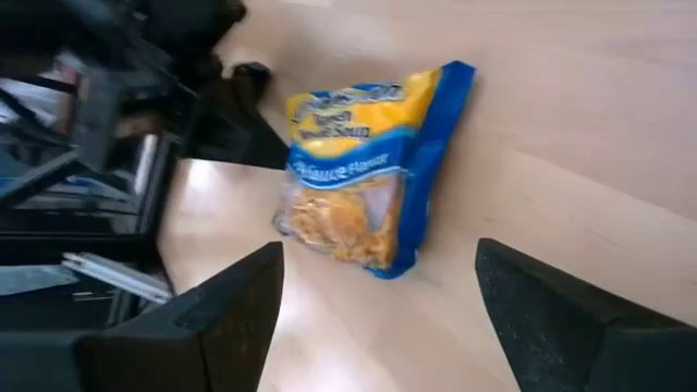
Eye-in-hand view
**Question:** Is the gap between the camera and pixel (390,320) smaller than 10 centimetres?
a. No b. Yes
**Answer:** a. No

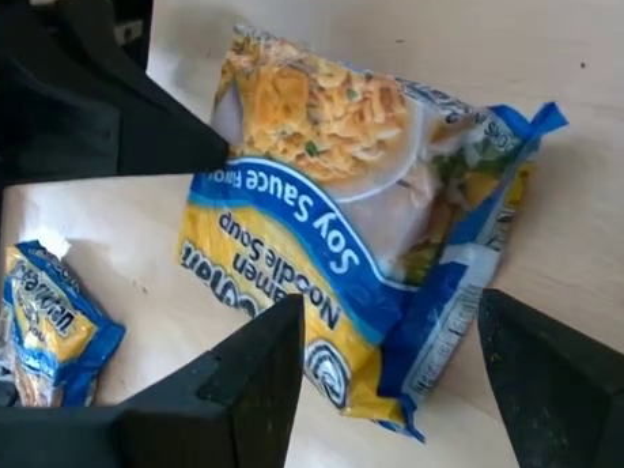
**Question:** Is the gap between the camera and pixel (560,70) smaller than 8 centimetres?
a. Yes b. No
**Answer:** b. No

